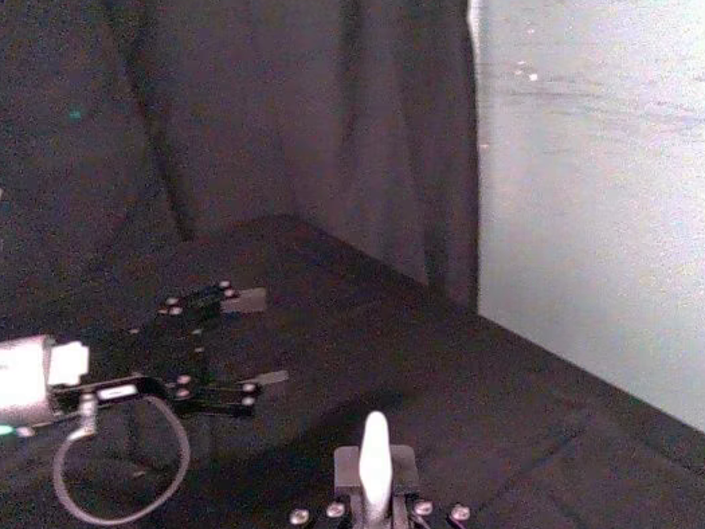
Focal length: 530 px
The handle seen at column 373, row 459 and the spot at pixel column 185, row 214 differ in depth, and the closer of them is the handle seen at column 373, row 459.
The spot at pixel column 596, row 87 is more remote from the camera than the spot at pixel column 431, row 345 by 15.5 cm.
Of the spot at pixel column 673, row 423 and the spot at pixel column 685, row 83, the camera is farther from the spot at pixel column 685, row 83.
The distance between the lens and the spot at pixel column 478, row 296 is 100.1 cm.
